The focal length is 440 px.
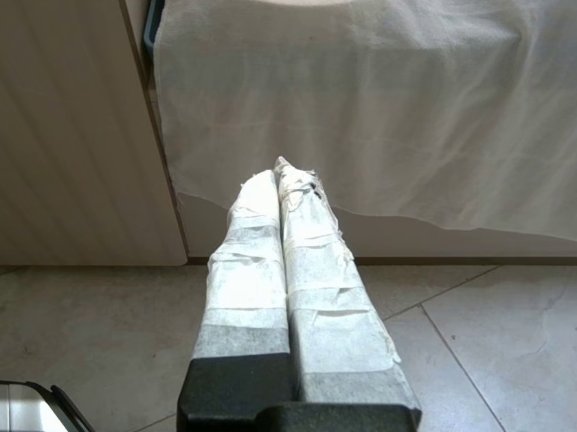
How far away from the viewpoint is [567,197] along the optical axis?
0.568 m

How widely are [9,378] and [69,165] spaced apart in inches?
15.45

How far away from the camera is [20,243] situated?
60.9 centimetres

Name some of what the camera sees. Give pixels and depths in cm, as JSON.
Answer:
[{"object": "hanging white cloth", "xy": [418, 108], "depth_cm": 42.8}]

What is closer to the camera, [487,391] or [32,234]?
[32,234]

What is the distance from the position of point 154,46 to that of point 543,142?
40.5 cm

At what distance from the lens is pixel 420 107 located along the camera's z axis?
42.7cm

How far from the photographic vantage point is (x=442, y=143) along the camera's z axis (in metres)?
0.471

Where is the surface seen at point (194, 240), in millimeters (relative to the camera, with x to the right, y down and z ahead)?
(-141, 36, 642)

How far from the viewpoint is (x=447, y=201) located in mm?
558

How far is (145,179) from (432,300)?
50.7 cm

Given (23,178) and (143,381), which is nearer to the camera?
(23,178)

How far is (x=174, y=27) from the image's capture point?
358mm

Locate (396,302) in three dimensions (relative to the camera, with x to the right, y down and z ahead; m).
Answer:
(0.173, 0.142, 0.740)

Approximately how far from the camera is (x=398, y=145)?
1.541 ft

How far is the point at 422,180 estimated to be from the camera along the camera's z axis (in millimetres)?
527

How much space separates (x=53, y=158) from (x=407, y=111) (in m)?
0.368

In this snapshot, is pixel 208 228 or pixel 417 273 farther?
pixel 417 273
